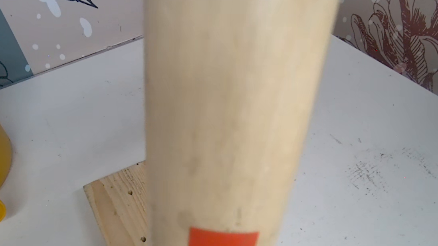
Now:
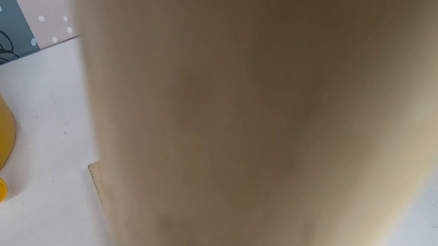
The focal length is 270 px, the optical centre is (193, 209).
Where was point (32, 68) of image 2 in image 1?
[26, 93]
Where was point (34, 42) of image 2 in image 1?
[28, 68]
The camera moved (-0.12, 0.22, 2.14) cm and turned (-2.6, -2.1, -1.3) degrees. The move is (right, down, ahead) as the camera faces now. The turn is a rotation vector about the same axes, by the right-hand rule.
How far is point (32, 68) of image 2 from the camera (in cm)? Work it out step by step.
Match in image 1: (26, 93)
Lens distortion: small, but non-square pixels can throw off triangulation
Depth ≈ 38.9 cm
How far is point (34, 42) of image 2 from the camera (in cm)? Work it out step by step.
Match in image 1: (28, 68)
Lens distortion: small, but non-square pixels can throw off triangulation
Depth ≈ 43.3 cm
